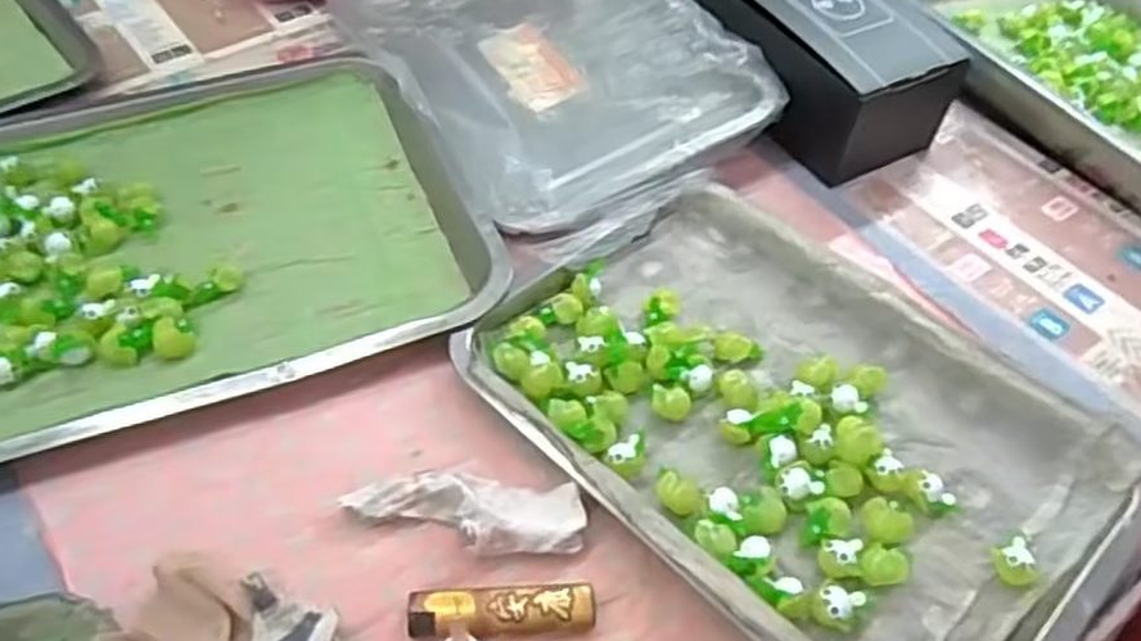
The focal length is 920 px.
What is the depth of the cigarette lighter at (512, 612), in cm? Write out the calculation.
Edge pixels: (406, 618), (596, 608)
Actual span ≈ 8.3 cm
Span in pixels = √((596 - 406)² + (618 - 608)²) = 190 px
Distance = focal length · actual span / span in pixels = 920 · 8.3 / 190 = 40.2 cm
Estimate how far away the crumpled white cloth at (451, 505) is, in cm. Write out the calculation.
Edge pixels: (341, 499), (588, 525)
Actual span ≈ 11.5 cm
Span in pixels = √((588 - 341)² + (525 - 499)²) = 248 px
Distance = focal length · actual span / span in pixels = 920 · 11.5 / 248 = 42.7 cm
